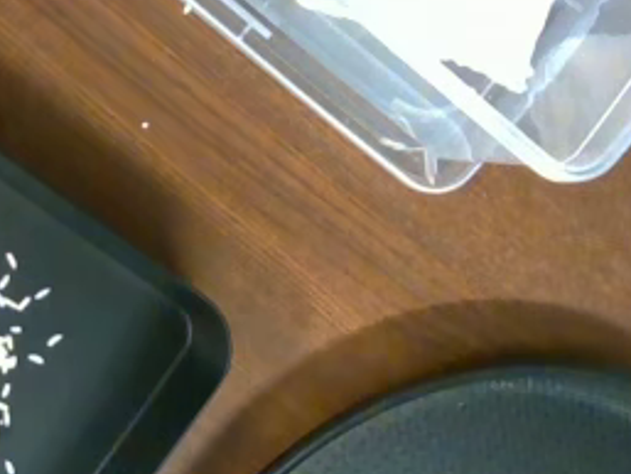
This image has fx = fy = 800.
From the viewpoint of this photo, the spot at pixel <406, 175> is 36.6cm away.
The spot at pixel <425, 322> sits 37.8cm from the camera.
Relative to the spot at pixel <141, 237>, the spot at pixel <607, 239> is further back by 6.8cm.
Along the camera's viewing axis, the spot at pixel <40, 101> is 32.2cm out.
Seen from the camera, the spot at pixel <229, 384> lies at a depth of 35.1cm.
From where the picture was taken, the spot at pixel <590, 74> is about 32.5cm away.
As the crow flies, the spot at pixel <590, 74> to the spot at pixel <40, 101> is 21.9cm.
